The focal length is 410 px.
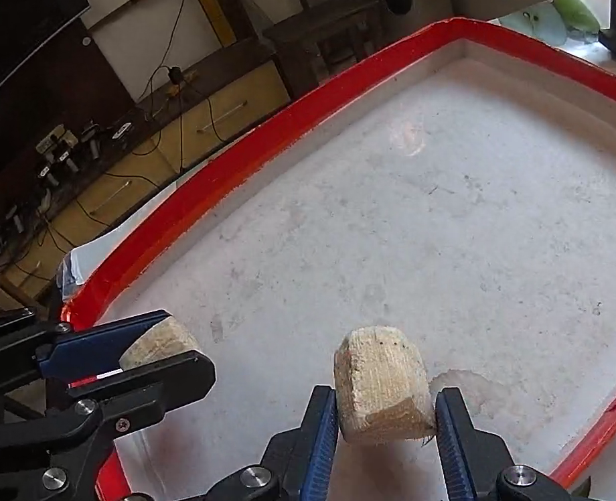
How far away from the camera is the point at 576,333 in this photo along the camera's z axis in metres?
0.125

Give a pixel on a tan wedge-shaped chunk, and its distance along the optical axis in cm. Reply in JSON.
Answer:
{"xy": [382, 384], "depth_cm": 10.5}

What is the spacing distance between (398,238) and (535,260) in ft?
0.197

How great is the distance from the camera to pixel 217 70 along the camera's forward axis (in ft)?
5.429

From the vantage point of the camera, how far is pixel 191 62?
183.6 centimetres

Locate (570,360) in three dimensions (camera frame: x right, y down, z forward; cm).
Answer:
(9.2, 3.8, 12.1)

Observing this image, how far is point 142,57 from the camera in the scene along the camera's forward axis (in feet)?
5.639

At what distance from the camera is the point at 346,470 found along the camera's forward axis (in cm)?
12.9

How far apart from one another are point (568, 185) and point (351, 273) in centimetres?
10.9

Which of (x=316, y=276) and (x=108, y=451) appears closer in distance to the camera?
(x=108, y=451)

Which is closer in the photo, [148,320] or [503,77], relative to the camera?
[148,320]

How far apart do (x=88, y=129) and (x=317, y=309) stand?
1913mm

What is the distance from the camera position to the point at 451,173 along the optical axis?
0.620 feet

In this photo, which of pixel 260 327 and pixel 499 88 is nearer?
pixel 260 327

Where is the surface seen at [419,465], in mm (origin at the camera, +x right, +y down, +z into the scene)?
(36, 72, 121)

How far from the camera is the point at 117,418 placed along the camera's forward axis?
0.360ft

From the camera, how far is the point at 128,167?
1568mm

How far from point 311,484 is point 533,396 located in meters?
0.088
